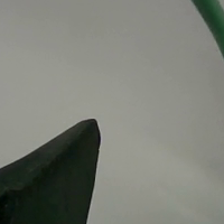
- Am I right that the surface at <25, 15> is closer to the camera than the surface at <136, 10>, or not? Reply YES or NO.
- NO
- Am I right that the surface at <11, 25> is closer to the camera than the surface at <74, 130>, or not? Reply YES or NO.
- NO
- Am I right that the surface at <210, 202> is closer to the camera than the surface at <5, 143>, or not? Reply YES or NO.
- YES
- What's the range from the camera to the surface at <91, 177>?
- 14.0 centimeters
- Roughly how far is the surface at <74, 130> from the surface at <11, 25> in the actual scene?
- 24.6 centimeters
